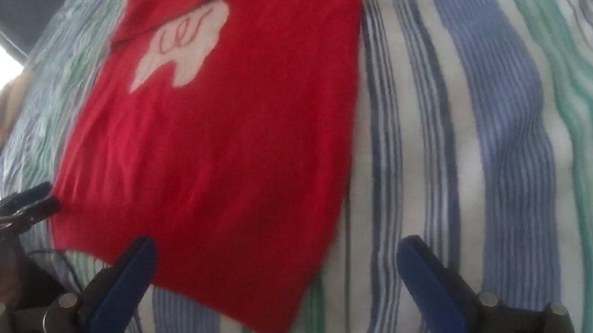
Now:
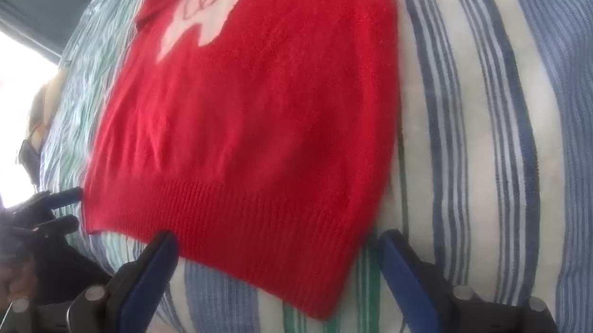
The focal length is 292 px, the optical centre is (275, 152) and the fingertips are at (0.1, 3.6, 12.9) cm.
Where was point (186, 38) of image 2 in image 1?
[161, 74]
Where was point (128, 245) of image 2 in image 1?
[95, 265]
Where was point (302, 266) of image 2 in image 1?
[260, 297]
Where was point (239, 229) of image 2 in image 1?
[206, 262]
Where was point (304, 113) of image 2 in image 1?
[267, 170]
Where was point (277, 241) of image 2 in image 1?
[239, 274]
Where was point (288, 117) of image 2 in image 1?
[253, 171]
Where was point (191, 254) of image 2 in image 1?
[158, 280]
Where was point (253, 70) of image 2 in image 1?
[224, 122]
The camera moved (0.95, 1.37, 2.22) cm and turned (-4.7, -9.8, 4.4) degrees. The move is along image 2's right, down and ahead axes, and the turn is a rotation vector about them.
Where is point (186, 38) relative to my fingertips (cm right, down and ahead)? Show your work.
Match in image 1: (161, 74)
Lens distortion: too large to triangulate
Estimated depth ≈ 22.8 cm
Right of the camera ≈ -7.6 cm
Down from the camera ≈ -9.8 cm
Offset = (right, down, depth) - fingertips = (-7.6, -9.8, 22.8) - (0.1, 3.6, 12.9) = (-7.7, -13.4, 9.9) cm
Between the fingers? no
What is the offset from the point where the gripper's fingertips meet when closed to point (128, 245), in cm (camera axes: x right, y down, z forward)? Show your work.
Match in image 1: (95, 265)
Lens distortion: too large to triangulate
Estimated depth ≈ 19.6 cm
Right of the camera ≈ -11.3 cm
Down from the camera ≈ 7.2 cm
Offset = (right, down, depth) - fingertips = (-11.3, 7.2, 19.6) - (0.1, 3.6, 12.9) = (-11.4, 3.6, 6.7) cm
Between the fingers? no
